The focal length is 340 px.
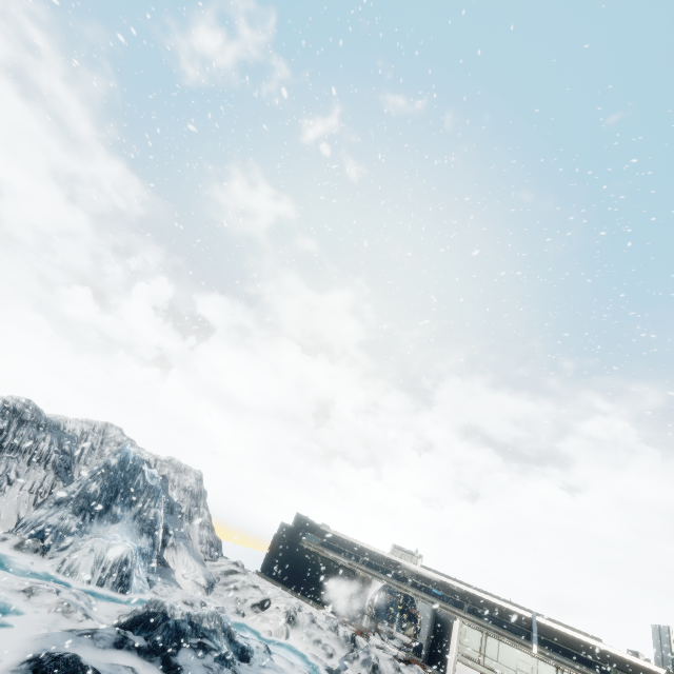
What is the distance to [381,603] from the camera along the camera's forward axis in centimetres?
2861

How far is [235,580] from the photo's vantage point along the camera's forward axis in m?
21.0

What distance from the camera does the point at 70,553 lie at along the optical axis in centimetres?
1416

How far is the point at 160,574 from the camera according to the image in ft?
59.8

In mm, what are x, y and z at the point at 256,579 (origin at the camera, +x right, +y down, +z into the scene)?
(-5588, 16837, 23375)

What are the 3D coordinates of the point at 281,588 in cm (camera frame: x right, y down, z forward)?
(-391, 1777, 2384)

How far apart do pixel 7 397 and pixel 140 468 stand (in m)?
8.22

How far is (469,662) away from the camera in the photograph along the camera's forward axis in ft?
61.6

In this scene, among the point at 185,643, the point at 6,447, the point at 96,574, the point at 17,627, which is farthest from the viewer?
the point at 6,447

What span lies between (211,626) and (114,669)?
13.1 ft

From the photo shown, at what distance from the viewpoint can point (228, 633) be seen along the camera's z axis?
42.9ft

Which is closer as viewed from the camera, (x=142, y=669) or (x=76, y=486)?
(x=142, y=669)

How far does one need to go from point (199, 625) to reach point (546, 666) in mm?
18252

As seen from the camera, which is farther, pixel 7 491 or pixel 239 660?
pixel 7 491

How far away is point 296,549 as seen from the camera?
25.8 m

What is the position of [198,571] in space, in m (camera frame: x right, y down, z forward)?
(-8.17, 13.83, 19.89)

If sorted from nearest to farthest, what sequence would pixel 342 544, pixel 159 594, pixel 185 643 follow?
pixel 185 643, pixel 159 594, pixel 342 544

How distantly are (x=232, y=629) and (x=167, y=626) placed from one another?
337cm

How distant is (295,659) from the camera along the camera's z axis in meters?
16.1

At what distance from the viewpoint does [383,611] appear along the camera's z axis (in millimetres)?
28391

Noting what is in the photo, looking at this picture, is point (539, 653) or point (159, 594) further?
point (539, 653)

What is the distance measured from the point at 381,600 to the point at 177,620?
23451 mm

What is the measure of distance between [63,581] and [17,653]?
19.8 feet
